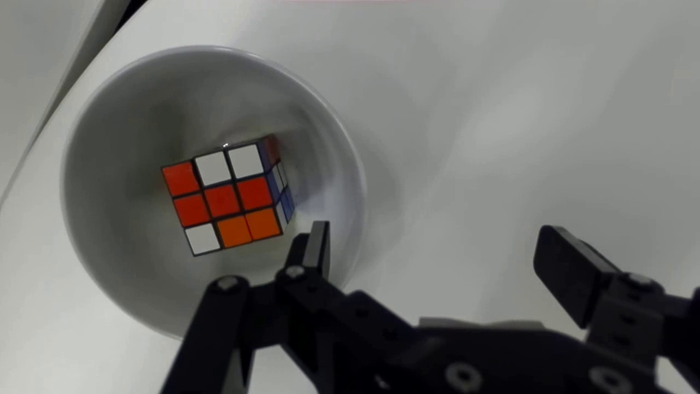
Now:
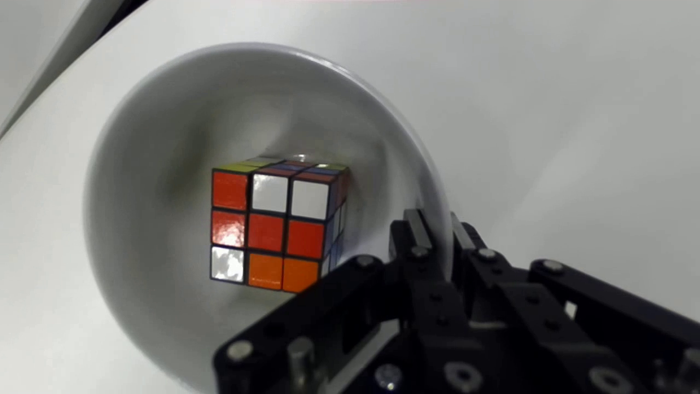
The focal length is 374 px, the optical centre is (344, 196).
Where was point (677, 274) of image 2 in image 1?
[657, 191]
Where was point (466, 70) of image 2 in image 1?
[450, 25]
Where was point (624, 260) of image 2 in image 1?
[608, 183]
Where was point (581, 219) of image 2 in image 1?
[566, 150]
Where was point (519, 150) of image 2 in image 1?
[505, 93]
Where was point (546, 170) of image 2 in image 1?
[530, 109]
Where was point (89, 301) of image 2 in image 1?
hidden
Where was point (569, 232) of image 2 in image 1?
[555, 163]
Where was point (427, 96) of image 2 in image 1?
[417, 52]
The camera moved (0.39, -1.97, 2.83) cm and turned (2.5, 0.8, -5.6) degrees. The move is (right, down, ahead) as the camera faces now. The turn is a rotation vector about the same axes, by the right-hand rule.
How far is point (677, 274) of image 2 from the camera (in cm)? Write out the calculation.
Same point in image 1: (657, 191)
Lens distortion: small
With the camera's turn undone = (657, 191) rotated by (-2.5, -0.8, 5.6) degrees = (647, 237)
Parallax in y = 237 - 274 = -37 px
Pixels from centre = 237 - 196 = 41 px
Depth = (focal length * move down - pixels from centre * move ahead) / parallax = (374 * (-1.97) - 41 * 2.83) / (-37) = (-736.78 - 116.03) / (-37) = -852.81 / (-37) = 23.0 cm
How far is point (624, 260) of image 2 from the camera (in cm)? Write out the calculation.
Same point in image 1: (608, 183)
Lens distortion: small
With the camera's turn undone = (608, 183) rotated by (-2.5, -0.8, 5.6) degrees = (600, 225)
Parallax in y = 225 - 260 = -35 px
Pixels from centre = 225 - 196 = 29 px
Depth = (focal length * move down - pixels from centre * move ahead) / parallax = (374 * (-1.97) - 29 * 2.83) / (-35) = (-736.78 - 82.07) / (-35) = -818.85 / (-35) = 23.4 cm
